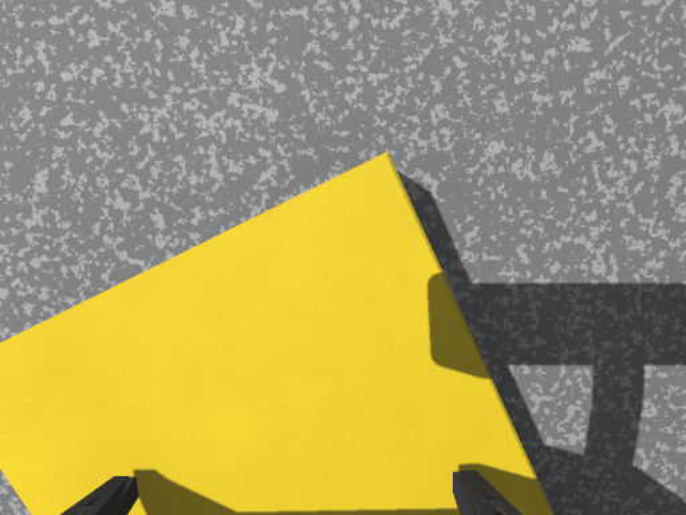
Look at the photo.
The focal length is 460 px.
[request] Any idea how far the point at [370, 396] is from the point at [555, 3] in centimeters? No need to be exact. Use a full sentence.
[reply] The direct distance between the point at [370, 396] and the point at [555, 3] works out to 12 cm.
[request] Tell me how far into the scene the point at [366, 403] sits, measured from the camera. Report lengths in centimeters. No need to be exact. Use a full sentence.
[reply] From the lens, the point at [366, 403] is about 12 cm away.
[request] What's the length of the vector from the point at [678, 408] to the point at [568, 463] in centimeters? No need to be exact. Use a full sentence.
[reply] The point at [678, 408] and the point at [568, 463] are 4 cm apart.
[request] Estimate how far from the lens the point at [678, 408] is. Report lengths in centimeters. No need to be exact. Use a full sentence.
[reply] Relative to the camera, the point at [678, 408] sits at a depth of 16 cm.
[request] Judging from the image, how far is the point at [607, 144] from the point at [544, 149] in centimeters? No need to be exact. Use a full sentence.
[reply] Measured point to point, the point at [607, 144] and the point at [544, 149] are 2 cm apart.
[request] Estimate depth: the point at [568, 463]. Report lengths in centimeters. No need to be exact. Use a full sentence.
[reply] The depth of the point at [568, 463] is 16 cm.
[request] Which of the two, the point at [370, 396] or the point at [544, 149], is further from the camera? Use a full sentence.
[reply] In terms of distance to the camera, between the point at [370, 396] and the point at [544, 149] the larger belongs to the point at [544, 149].
